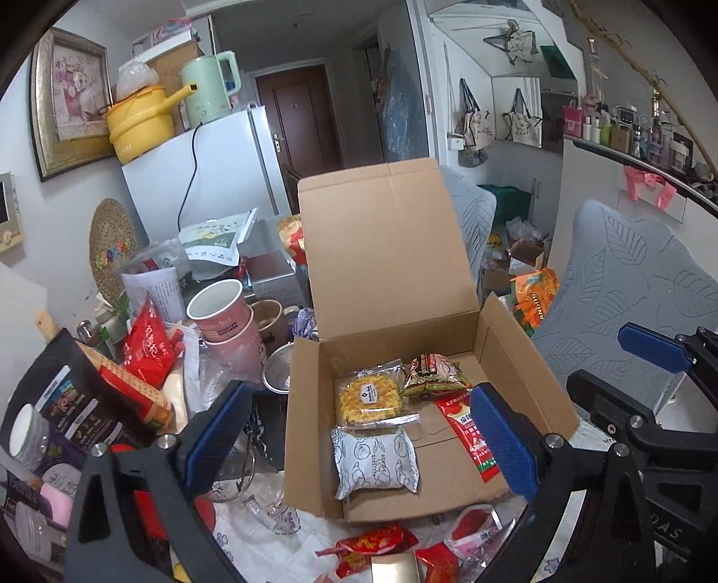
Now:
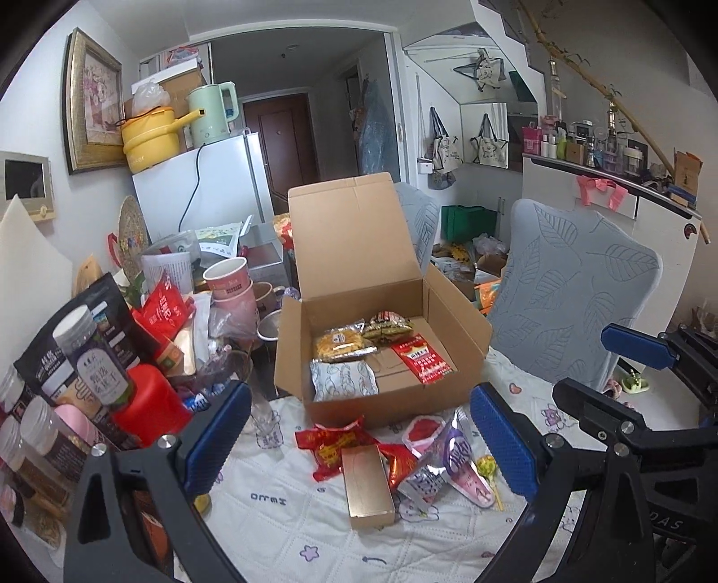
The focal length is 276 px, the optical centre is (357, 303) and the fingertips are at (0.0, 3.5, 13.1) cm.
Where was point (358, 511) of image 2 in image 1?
out of view
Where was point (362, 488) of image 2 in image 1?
out of view
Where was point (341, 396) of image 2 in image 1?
[372, 486]
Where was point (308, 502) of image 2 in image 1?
out of view
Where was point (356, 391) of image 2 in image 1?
[392, 480]
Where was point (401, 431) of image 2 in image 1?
[443, 524]
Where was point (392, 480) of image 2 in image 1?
out of view
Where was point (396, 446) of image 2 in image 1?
[437, 549]
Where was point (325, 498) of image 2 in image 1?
out of view
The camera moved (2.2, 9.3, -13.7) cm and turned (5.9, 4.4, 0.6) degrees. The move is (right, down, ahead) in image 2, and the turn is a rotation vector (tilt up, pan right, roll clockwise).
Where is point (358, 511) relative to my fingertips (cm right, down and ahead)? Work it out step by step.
Match in image 1: out of view, so can't triangulate
Depth by eye ≈ 21.0 cm
Right of the camera ≈ 0.0 cm
Down from the camera ≈ 20.0 cm
From the fingertips = (right, down, depth) − fingertips = (0.0, 20.0, 21.0) − (0.0, 3.5, 13.1) = (0.0, 16.5, 7.9) cm
Is that point where the fingertips would close? no
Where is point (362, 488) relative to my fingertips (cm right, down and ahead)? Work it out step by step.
Match in image 1: out of view, so can't triangulate
Depth by eye ≈ 23.8 cm
Right of the camera ≈ 0.5 cm
Down from the camera ≈ 19.1 cm
From the fingertips = (right, down, depth) − fingertips = (0.5, 19.1, 23.8) − (0.0, 3.5, 13.1) = (0.5, 15.6, 10.7) cm
Is that point where the fingertips would close? no
